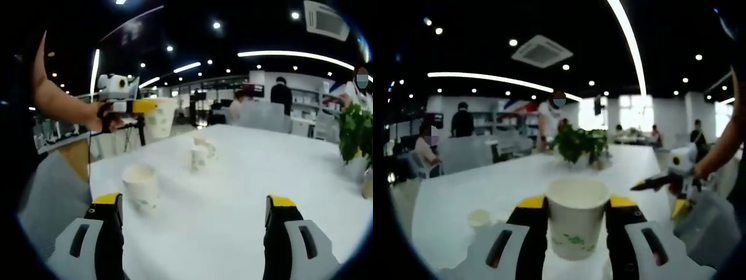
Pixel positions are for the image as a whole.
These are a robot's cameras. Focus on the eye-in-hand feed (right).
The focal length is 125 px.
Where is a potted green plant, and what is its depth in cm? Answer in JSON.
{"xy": [580, 144], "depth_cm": 77.2}
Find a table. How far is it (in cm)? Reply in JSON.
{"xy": [489, 187], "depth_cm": 51.9}
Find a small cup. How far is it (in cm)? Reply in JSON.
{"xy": [479, 219], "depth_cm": 19.9}
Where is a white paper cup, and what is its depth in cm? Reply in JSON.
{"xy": [577, 224], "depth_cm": 8.2}
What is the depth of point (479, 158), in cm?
82.7
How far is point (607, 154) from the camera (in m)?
0.856
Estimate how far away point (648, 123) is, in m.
4.357
